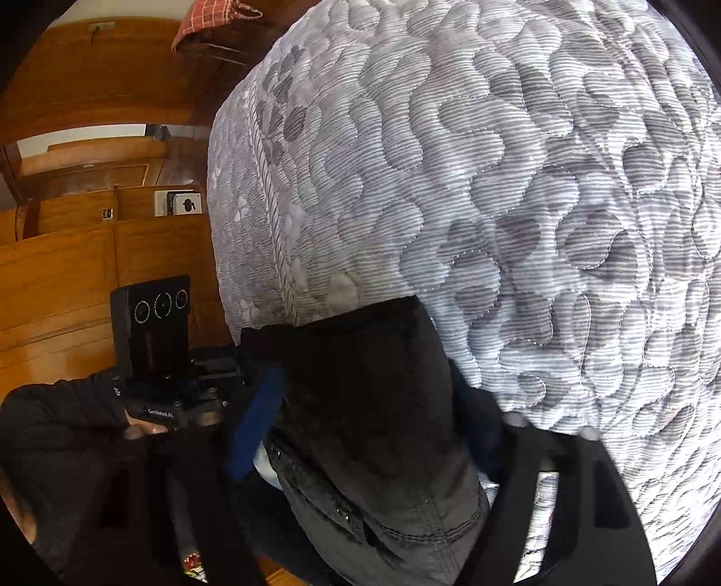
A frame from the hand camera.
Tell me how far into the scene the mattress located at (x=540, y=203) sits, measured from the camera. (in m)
0.084m
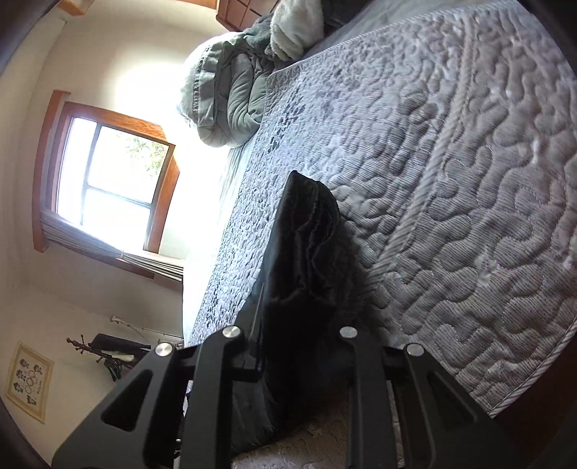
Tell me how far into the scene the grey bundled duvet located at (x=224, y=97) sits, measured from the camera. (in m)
0.819m
